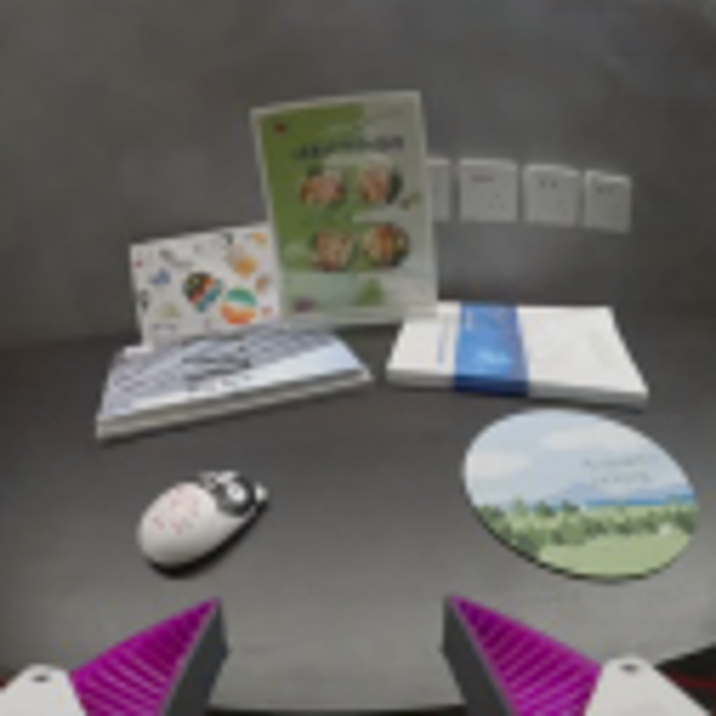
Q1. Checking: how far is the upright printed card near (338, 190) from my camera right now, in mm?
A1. about 619mm

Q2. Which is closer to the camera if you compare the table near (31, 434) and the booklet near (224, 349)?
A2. the table

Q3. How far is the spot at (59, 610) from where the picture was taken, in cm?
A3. about 26.4cm

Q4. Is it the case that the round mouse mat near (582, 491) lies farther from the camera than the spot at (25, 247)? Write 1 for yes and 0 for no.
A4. 0

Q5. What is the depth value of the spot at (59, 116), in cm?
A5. about 61.1cm

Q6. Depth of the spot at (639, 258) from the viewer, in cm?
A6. about 73.4cm

